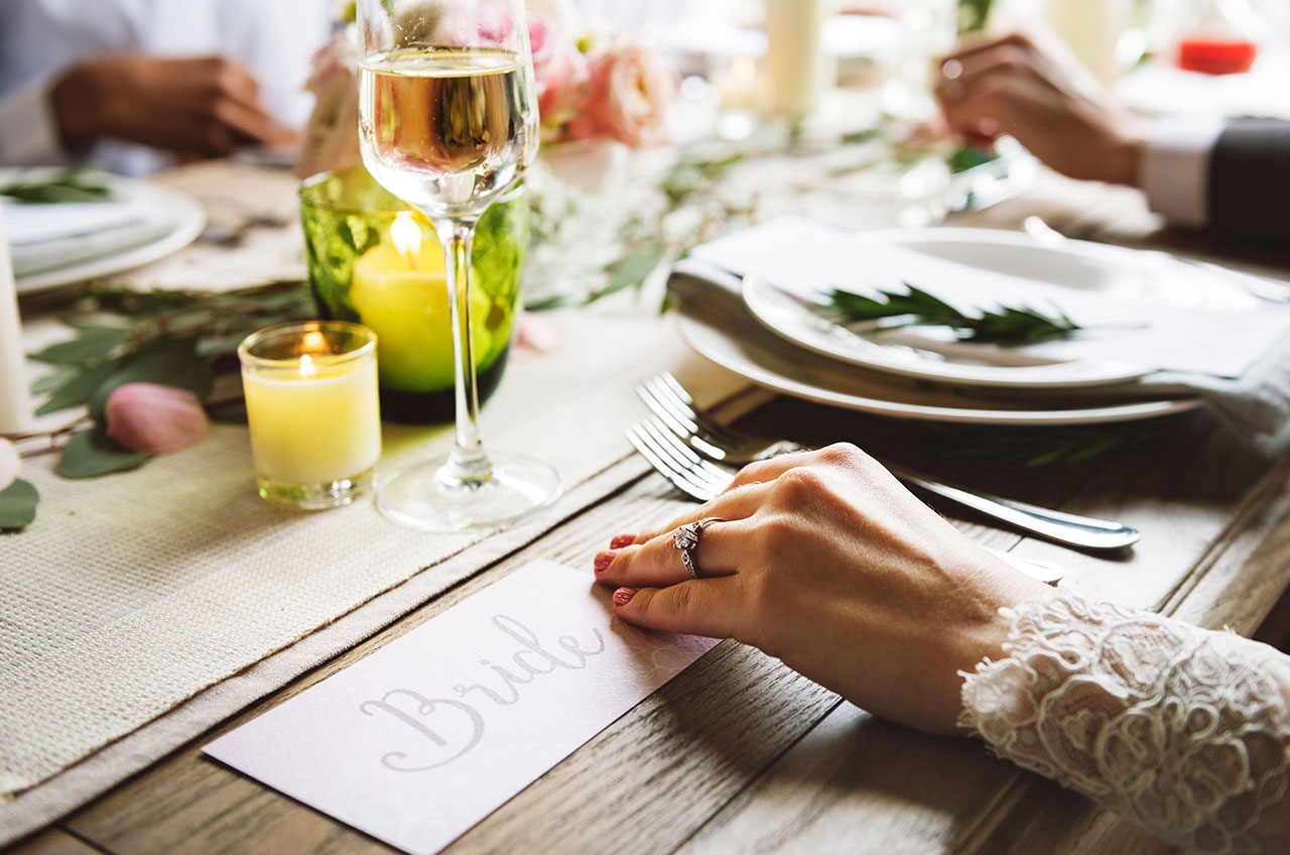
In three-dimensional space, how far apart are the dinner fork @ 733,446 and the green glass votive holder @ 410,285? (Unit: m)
0.147 m.

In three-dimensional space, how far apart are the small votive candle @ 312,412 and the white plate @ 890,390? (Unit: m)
0.234 m.

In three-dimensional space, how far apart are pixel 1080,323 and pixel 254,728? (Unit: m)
0.398 m.

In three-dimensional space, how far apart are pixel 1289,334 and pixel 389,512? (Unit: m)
0.372 m.

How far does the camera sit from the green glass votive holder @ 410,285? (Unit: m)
0.696 m.

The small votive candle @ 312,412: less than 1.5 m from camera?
Yes.

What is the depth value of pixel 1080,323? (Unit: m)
0.737 m.

